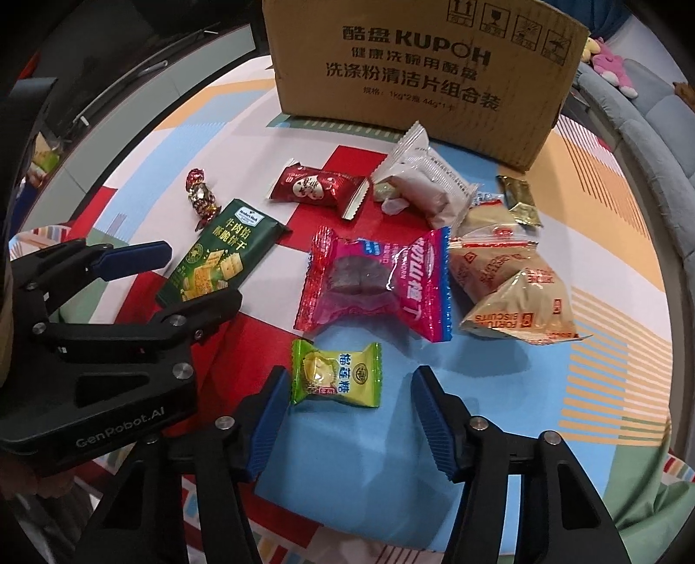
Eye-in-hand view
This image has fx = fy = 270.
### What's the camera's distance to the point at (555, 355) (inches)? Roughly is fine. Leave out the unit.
5

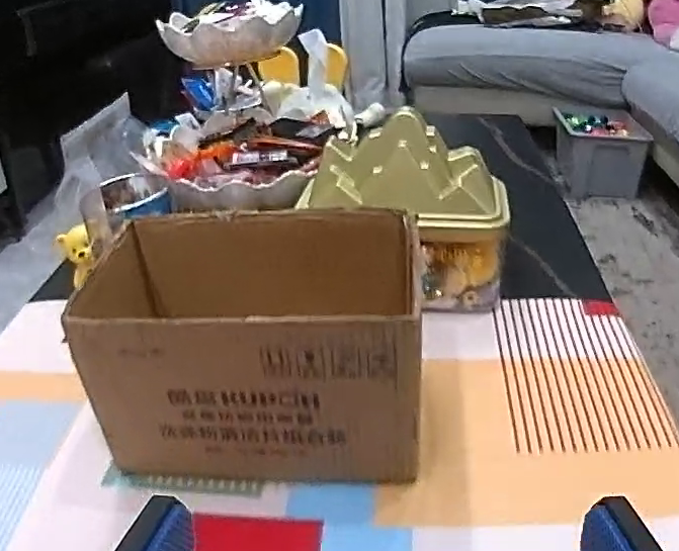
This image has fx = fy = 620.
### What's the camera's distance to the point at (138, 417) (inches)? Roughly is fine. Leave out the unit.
16

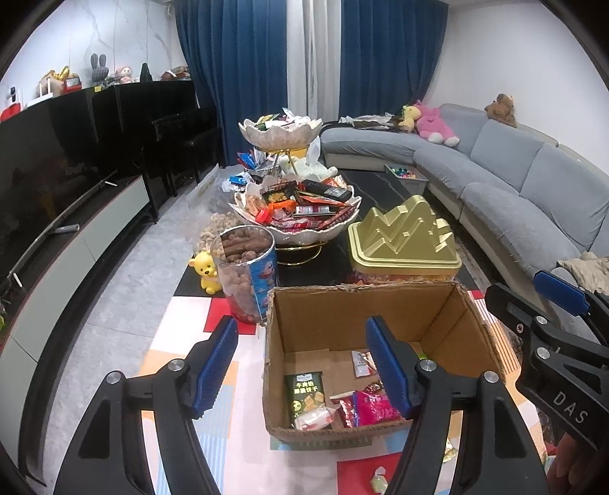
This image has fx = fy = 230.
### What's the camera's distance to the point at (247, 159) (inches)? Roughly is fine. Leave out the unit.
31

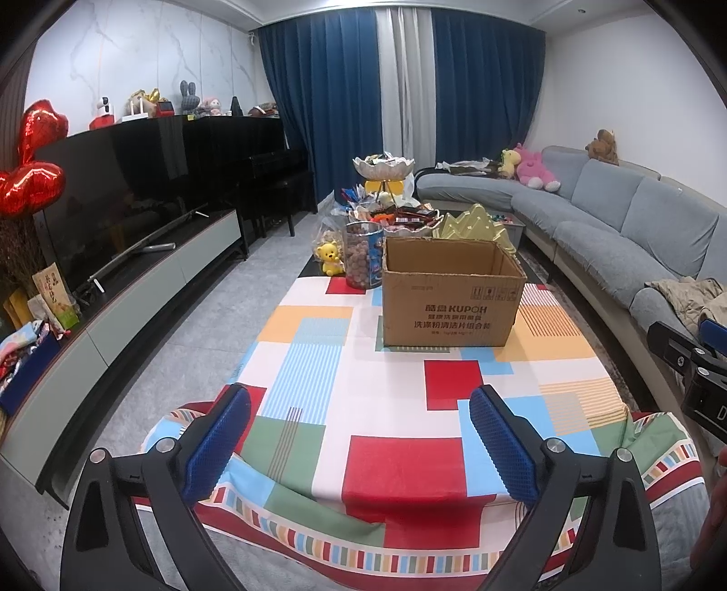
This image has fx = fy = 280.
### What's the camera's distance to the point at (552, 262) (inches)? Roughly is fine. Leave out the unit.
55

